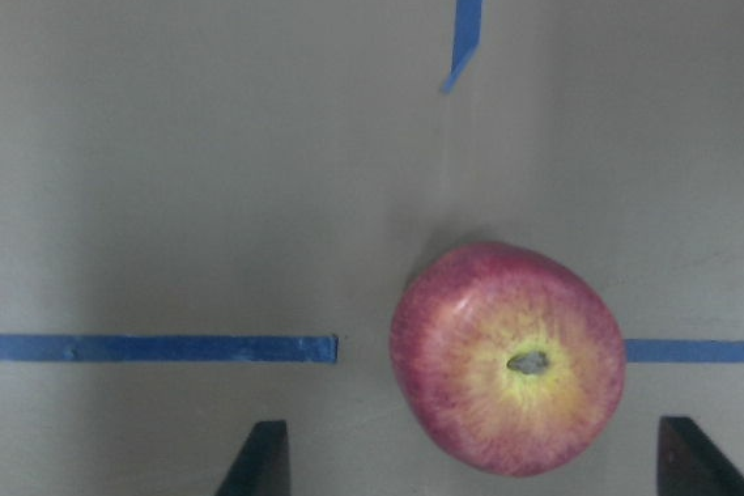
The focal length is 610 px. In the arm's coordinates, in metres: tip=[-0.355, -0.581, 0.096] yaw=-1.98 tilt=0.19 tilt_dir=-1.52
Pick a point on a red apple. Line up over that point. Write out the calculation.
Red apple: pixel (506, 348)
Spot straight below the gripper: (443, 390)
Offset right in the picture: about 0.020 m
Offset up in the picture: about 0.013 m
Picture right, in the arm's axes = (cos(yaw), sin(yaw)) = (cos(-1.98), sin(-1.98)) = (-0.398, -0.917)
Picture up, in the arm's axes = (-sin(yaw), cos(yaw)) = (0.917, -0.398)
Move = offset right * picture right + offset up * picture up = 0.020 * (-0.398, -0.917) + 0.013 * (0.917, -0.398) = (0.004, -0.024) m
New position = tip + move = (-0.355, -0.581) + (0.004, -0.024) = (-0.351, -0.605) m
Length of the move = sqrt(0.004^2 + (-0.024)^2) = 0.024 m
Lined up before the move (within 0.02 m)? 0.024 >= 0.02, so no
